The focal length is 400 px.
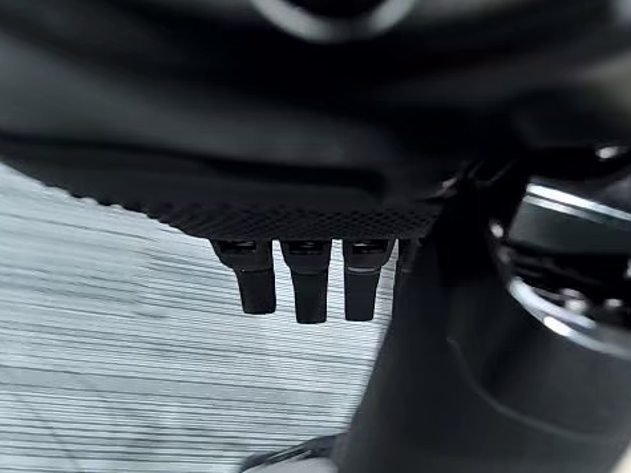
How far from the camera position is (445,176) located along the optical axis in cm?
6.2

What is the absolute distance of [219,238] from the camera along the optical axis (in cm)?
9.2

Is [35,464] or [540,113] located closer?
[540,113]

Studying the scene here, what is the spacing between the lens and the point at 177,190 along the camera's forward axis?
0.066 m

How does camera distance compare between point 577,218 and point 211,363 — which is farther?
point 211,363

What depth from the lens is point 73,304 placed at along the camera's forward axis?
57.3 cm

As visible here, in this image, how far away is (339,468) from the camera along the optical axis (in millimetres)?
72

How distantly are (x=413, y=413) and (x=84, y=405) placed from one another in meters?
0.599

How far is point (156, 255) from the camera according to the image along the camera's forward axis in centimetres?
60.7

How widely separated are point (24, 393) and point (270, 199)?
2.061 feet

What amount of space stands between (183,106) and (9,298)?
64.3 cm

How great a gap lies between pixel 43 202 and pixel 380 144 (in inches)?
26.39

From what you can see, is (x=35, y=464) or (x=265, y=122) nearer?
(x=265, y=122)

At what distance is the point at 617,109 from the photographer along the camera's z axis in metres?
0.049

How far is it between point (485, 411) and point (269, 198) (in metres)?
0.052

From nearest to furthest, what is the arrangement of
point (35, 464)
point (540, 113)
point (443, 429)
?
point (540, 113), point (443, 429), point (35, 464)

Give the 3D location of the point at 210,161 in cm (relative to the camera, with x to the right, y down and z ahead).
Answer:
(-1.5, -1.1, 6.2)

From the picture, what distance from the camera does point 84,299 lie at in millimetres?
577

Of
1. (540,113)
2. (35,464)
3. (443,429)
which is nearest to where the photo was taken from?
(540,113)

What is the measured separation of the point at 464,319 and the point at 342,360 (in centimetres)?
56.7

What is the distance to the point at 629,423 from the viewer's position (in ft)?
0.200

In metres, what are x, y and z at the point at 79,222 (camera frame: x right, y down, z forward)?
(-0.330, -0.017, 0.603)

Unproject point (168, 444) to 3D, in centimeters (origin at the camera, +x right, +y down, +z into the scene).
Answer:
(-20.0, 28.3, 54.0)
